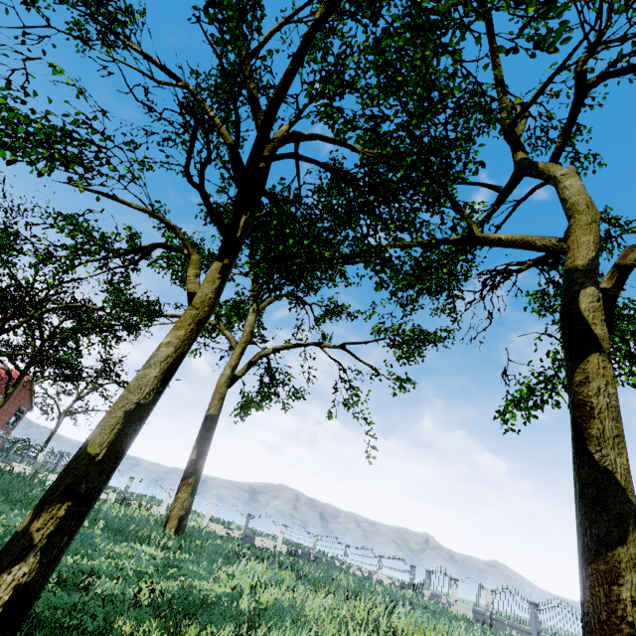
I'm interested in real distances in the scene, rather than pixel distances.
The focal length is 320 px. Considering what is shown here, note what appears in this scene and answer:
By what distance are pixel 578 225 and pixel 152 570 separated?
15.5m

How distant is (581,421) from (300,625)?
722 cm

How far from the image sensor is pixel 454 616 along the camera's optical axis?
64.1 feet

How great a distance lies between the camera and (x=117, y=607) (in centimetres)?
638

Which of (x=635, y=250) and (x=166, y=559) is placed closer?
(x=635, y=250)

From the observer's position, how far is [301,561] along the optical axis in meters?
19.6

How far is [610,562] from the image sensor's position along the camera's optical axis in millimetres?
4562

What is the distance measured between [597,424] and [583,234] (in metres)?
4.75

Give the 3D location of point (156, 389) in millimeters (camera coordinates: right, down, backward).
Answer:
(-3297, 1451, -6492)

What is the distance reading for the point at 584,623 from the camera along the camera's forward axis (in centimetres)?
457

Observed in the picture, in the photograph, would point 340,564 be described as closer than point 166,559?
No

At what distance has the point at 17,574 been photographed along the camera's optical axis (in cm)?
439

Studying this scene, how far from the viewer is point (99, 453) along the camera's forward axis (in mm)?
5480

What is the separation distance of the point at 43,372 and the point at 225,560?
171 feet

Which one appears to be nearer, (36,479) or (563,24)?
(563,24)

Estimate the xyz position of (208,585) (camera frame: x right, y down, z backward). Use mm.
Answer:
(-3432, 8369, -9938)

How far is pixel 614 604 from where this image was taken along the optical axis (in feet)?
14.3

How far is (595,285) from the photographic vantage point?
687 centimetres

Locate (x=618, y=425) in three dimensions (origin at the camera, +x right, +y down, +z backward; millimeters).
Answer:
(5107, 1832, -5402)

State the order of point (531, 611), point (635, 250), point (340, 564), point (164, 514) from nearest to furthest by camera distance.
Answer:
point (635, 250) → point (531, 611) → point (164, 514) → point (340, 564)

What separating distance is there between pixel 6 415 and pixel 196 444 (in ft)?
122

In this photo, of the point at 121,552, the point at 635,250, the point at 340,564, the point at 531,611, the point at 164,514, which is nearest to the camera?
the point at 635,250

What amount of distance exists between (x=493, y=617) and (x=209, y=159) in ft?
96.2
